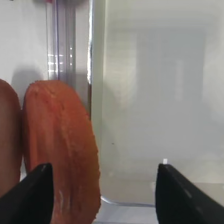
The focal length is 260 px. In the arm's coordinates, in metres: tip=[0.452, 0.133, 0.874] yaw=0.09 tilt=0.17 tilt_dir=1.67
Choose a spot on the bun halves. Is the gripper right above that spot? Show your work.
Bun halves: at (17, 152)
Going straight down, the gripper lands at: (104, 162)
Gap right in the picture ≈ -0.062 m
Gap up in the picture ≈ -0.013 m (measured in the arm's xy plane; from this camera angle, the point appears above the landing spot)
Picture right, in the arm's axes = (cos(yaw), sin(yaw)) = (cos(0.09), sin(0.09)) = (0.996, 0.090)
Picture up, in the arm's axes = (-sin(yaw), cos(yaw)) = (-0.090, 0.996)
Move = gap right · picture right + gap up · picture up = -0.062 · (0.996, 0.090) + (-0.013) · (-0.090, 0.996) = (-0.061, -0.019) m
New position = tip + move = (0.452, 0.133) + (-0.061, -0.019) = (0.391, 0.114) m
Length of the move = √((-0.061)² + (-0.019)²) = 0.064 m
Lined up (within 0.02 m)? 0.064 ≥ 0.02, so no
